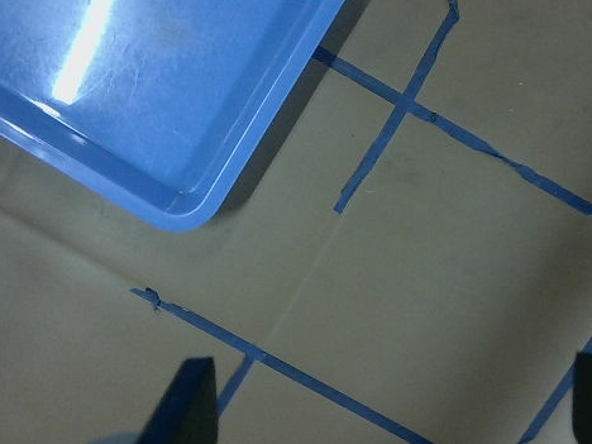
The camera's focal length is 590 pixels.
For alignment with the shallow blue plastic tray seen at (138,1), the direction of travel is left.
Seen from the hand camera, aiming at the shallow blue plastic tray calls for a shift up.
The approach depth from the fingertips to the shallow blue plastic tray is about 30.4 centimetres.
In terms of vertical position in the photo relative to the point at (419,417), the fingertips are further up.
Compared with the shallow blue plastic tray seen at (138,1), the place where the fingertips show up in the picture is lower.
